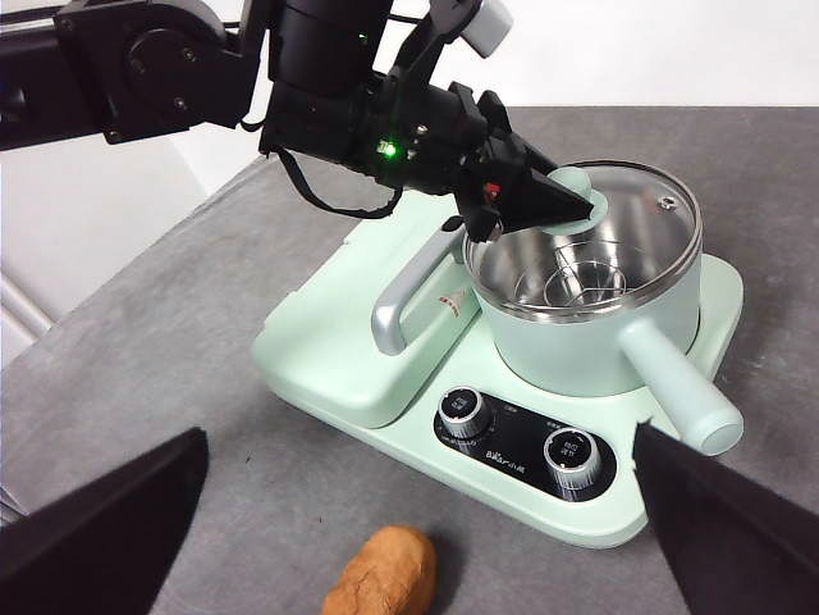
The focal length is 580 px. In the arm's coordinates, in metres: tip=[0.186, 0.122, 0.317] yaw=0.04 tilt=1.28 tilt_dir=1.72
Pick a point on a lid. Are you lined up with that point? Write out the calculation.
Lid: at (539, 274)
Going straight down, the gripper lands: below the image
Gap right in the image ≈ 0.032 m
Gap up in the image ≈ 0.264 m
Image right, in the arm's axes = (cos(yaw), sin(yaw)) = (cos(0.04), sin(0.04)) = (0.999, 0.040)
Image up, in the arm's axes = (-sin(yaw), cos(yaw)) = (-0.040, 0.999)
Move = gap right × image right + gap up × image up = 0.032 × (0.999, 0.040) + 0.264 × (-0.040, 0.999) = (0.021, 0.265) m
New position = tip + move = (0.186, 0.122) + (0.021, 0.265) = (0.207, 0.387) m
Distance to move = √(0.021² + 0.265²) = 0.266 m
Lined up (within 0.02 m)? 0.266 ≥ 0.02, so no
